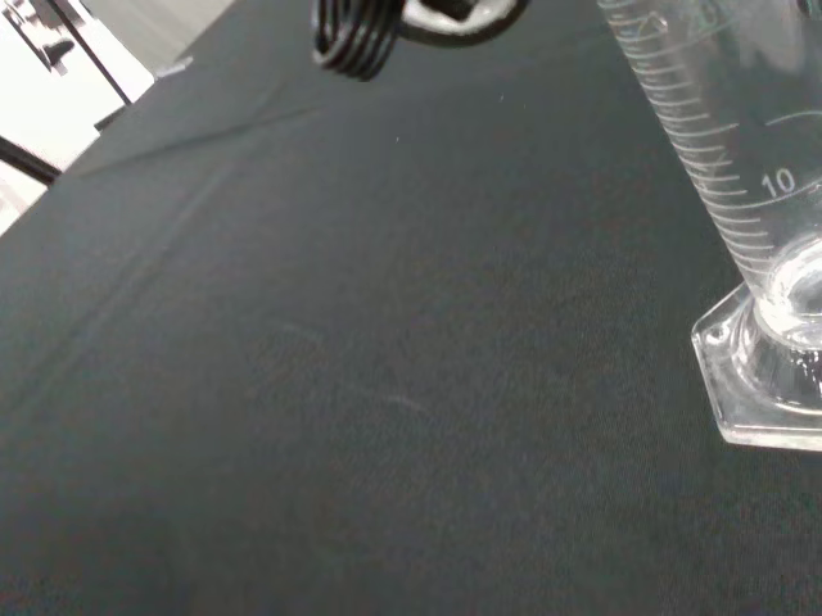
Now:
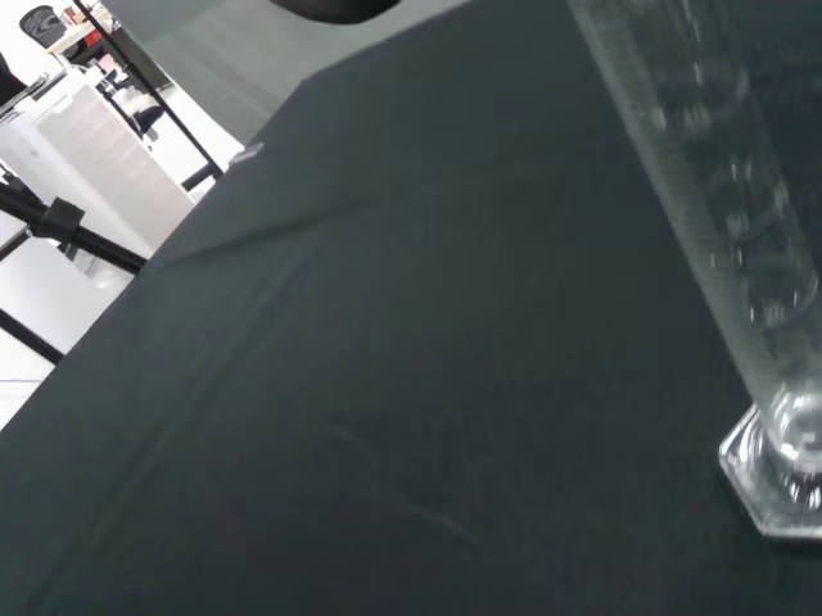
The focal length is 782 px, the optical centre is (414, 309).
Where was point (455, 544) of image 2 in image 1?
[407, 421]
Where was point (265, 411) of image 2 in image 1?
[198, 308]
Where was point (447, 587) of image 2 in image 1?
[399, 460]
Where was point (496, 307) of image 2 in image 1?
[448, 202]
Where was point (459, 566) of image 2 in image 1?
[411, 440]
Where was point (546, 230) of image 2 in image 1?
[500, 129]
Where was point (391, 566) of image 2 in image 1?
[338, 445]
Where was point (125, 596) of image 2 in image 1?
[42, 490]
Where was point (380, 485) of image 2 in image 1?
[326, 371]
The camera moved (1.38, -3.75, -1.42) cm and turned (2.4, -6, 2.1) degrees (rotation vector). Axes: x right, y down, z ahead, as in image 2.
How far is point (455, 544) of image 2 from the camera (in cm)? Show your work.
Match in image 1: (407, 421)
Lens distortion: small
Corrected for the turn = (407, 421) rotated by (-2.4, 6, -2.1) degrees = (494, 454)
Disparity in y = 454 - 544 = -90 px
Pixels from centre = 454 - 309 = 145 px
Depth = (focal length * move down - pixels from centre * move ahead) / disparity = (782 * (-3.75) - 145 * (-1.42)) / (-90) = (-2932.5 - (-205.9)) / (-90) = -2726.6 / (-90) = 30.3 cm
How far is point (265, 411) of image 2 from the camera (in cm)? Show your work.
Match in image 1: (198, 308)
Lens distortion: small
Corrected for the turn = (198, 308) rotated by (-2.4, 6, -2.1) degrees = (284, 347)
Disparity in y = 347 - 411 = -64 px
Pixels from centre = 347 - 309 = 38 px
Depth = (focal length * move down - pixels from centre * move ahead) / disparity = (782 * (-3.75) - 38 * (-1.42)) / (-64) = (-2932.5 - (-53.96)) / (-64) = -2878.54 / (-64) = 45.0 cm
